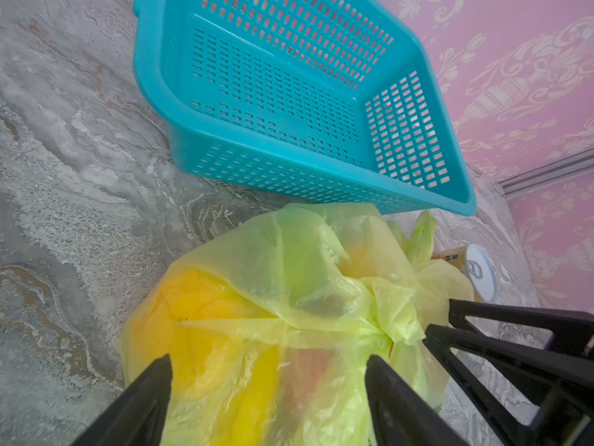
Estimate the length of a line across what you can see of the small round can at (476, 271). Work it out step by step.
Actual size ≈ 8.5 cm
Edges: (452, 249), (497, 291)
Size in pixels = √((497 − 452)² + (291 − 249)²) = 62 px
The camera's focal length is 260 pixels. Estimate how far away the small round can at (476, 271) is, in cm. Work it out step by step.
Depth = focal length × actual size / size in pixels = 260 × 8.5 / 62 = 35.6 cm
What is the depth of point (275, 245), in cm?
17.4
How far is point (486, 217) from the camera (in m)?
0.571
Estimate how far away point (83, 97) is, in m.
0.211
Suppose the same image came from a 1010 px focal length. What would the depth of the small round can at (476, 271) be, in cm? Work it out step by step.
Depth = focal length × actual size / size in pixels = 1010 × 8.5 / 62 = 138.5 cm
